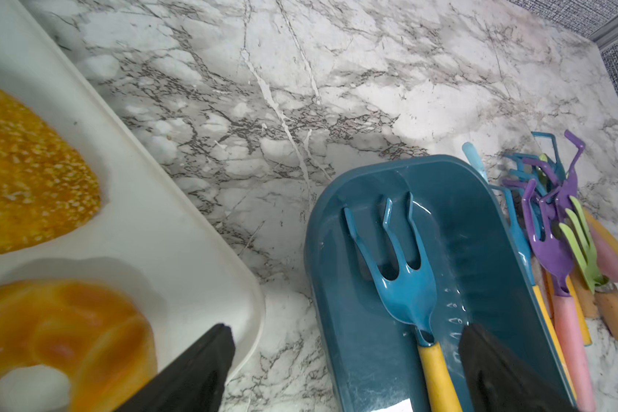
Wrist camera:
Query: If the right side of the image is trimmed away right up to the gripper, is the seeded bread roll near (56, 205) removed?
Result: no
Query: Seen from the wrist camera, if the arm fetches the seeded bread roll near (56, 205) and brings it back to the gripper's starting point, is the trip out a move to the left?
Result: yes
